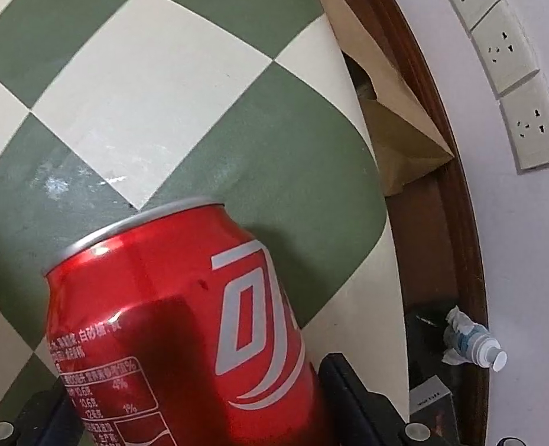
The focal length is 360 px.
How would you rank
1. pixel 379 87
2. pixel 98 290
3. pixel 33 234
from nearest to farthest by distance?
pixel 98 290 → pixel 33 234 → pixel 379 87

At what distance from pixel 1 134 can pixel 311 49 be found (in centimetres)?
14.6

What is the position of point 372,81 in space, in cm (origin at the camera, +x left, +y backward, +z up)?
(-8.7, -28.9, 12.1)

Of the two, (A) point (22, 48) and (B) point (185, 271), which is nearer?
(B) point (185, 271)

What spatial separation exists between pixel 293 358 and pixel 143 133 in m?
0.101

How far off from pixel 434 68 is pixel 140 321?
574 mm

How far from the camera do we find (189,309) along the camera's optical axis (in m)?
0.073

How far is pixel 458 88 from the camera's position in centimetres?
44.9

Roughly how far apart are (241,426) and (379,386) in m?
0.079

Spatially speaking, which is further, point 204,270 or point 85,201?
point 85,201

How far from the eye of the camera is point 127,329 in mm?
69

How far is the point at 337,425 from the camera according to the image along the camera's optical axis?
94mm

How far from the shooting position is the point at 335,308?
0.436 feet

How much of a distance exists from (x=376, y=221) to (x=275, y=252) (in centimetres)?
4.1

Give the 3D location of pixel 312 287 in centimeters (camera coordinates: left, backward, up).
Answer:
(-1.4, -13.3, -2.3)

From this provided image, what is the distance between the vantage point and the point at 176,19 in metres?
0.138

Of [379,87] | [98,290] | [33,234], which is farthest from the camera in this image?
[379,87]

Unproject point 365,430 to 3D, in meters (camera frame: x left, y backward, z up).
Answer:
(-0.025, -0.079, -0.050)

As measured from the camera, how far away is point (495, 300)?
0.469 meters

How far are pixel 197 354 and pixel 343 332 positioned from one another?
0.075m

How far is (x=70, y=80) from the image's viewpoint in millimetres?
136

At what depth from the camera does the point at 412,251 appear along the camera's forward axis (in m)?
0.568

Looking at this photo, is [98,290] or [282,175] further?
[282,175]
